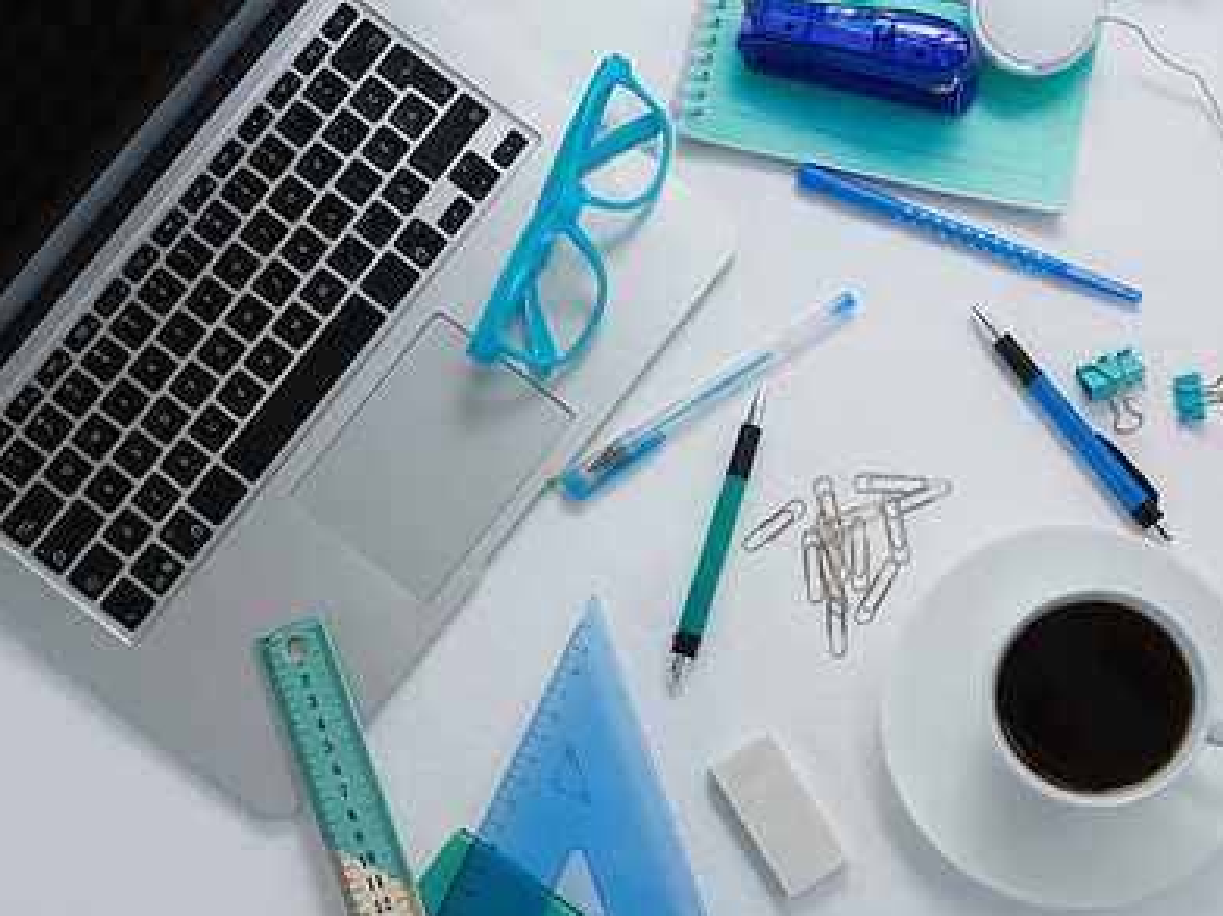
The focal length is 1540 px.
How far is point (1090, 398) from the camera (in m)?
0.64
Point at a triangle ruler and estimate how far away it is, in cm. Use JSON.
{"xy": [617, 848], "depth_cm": 63.3}
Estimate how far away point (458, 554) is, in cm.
62.5
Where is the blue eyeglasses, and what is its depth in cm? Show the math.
Pixel: (567, 226)
Edges: (511, 357), (630, 67)
Size in the image = √((630 - 511)² + (357 - 67)²) = 313 px
Real size ≈ 12.5 cm
Depth = focal length · real size / size in the image = 1540 · 12.5 / 313 = 61.5 cm
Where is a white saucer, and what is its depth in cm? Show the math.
Pixel: (986, 786)
Edges: (977, 551), (1136, 898)
Size in the image = √((1136 - 977)² + (898 - 551)²) = 382 px
Real size ≈ 15.0 cm
Depth = focal length · real size / size in the image = 1540 · 15.0 / 382 = 60.5 cm
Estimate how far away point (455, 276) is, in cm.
62.3
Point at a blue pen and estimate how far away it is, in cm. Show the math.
Pixel: (961, 232)
Edges: (799, 173), (1140, 298)
Size in the image = √((1140 - 799)² + (298 - 173)²) = 363 px
Real size ≈ 15.2 cm
Depth = focal length · real size / size in the image = 1540 · 15.2 / 363 = 64.5 cm
